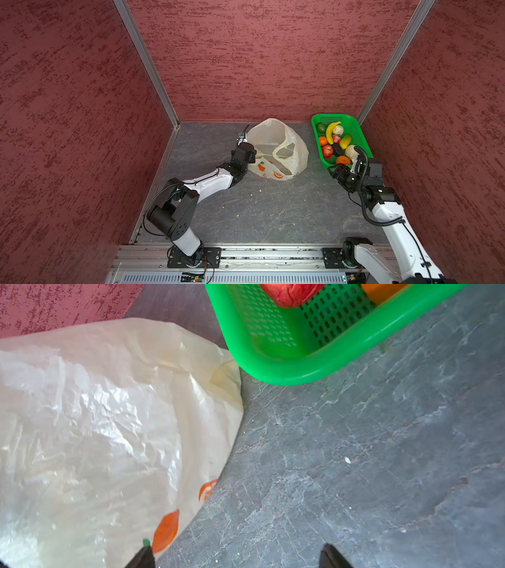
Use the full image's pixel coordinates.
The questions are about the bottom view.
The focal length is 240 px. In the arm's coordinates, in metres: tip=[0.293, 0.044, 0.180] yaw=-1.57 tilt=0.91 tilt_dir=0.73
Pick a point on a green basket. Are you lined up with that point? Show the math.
Green basket: pixel (300, 373)
Going straight down, the gripper lands at: (351, 503)
Error right in the picture ≈ 0.001 m
Error up in the picture ≈ 0.089 m
Picture right, in the arm's axes = (cos(yaw), sin(yaw)) = (cos(-1.57), sin(-1.57)) = (0.001, -1.000)
Picture up, in the arm's axes = (-sin(yaw), cos(yaw)) = (1.000, 0.001)
Move = error right × picture right + error up × picture up = 0.001 × (0.001, -1.000) + 0.089 × (1.000, 0.001) = (0.089, -0.001) m
New position = tip + move = (0.293, 0.044) + (0.089, -0.001) = (0.382, 0.043) m
Length of the move = √(0.089² + (-0.001)²) = 0.089 m
Lined up (within 0.02 m)? 0.089 ≥ 0.02, so no
